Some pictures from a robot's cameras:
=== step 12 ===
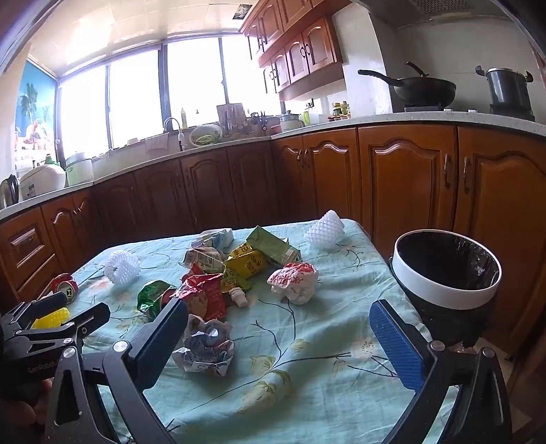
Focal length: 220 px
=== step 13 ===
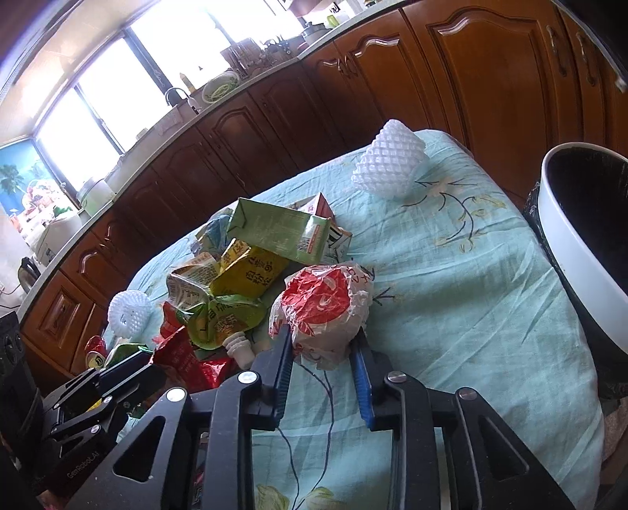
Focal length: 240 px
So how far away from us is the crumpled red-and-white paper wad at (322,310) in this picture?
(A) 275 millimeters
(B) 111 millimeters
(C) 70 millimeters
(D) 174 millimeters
B
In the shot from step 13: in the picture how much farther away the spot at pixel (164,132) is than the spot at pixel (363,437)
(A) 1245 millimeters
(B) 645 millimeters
A
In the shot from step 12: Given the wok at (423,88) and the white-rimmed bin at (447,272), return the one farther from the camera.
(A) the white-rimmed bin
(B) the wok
B
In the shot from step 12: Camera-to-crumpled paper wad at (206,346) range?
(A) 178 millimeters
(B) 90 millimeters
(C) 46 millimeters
A
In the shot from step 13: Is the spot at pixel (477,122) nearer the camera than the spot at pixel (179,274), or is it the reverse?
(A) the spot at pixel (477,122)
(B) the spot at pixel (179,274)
B
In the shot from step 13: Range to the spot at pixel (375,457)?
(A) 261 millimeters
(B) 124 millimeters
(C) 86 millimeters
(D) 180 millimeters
C
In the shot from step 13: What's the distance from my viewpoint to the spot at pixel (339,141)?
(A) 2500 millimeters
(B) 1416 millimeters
B
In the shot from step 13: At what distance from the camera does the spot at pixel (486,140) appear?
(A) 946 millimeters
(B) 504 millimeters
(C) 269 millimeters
B
